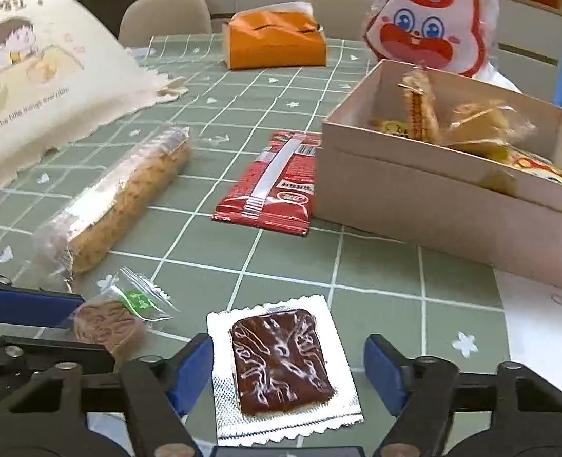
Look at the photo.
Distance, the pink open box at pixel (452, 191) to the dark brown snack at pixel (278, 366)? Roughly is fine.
5 in
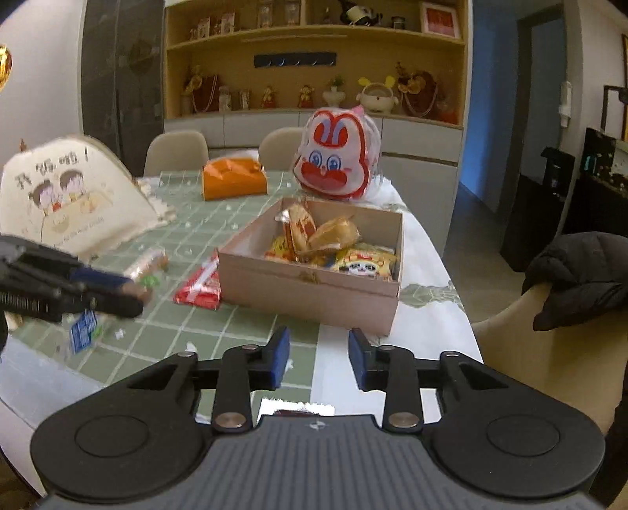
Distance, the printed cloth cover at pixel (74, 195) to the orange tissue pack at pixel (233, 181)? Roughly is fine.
14 in
